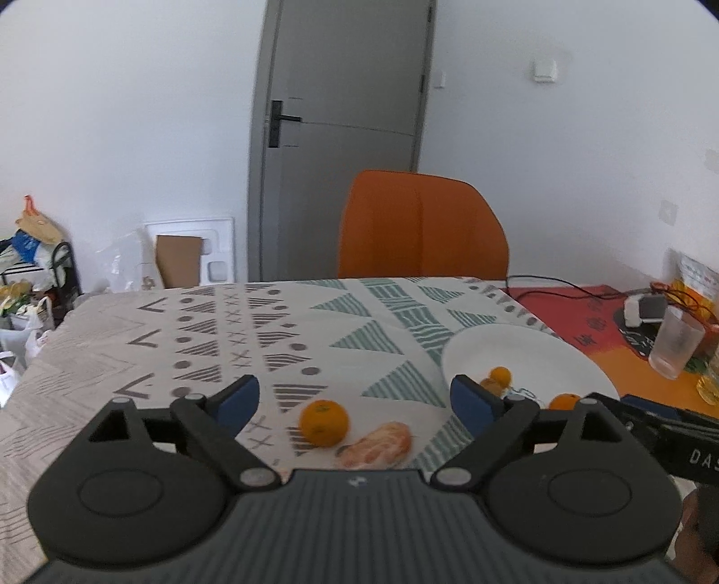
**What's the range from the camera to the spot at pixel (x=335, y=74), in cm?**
134.7

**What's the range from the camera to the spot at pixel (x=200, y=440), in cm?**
7.0

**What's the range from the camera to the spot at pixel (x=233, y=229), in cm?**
153.2

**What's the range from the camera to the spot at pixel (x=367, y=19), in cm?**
123.8

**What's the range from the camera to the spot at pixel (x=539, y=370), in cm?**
33.8

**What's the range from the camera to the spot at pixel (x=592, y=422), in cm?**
7.7

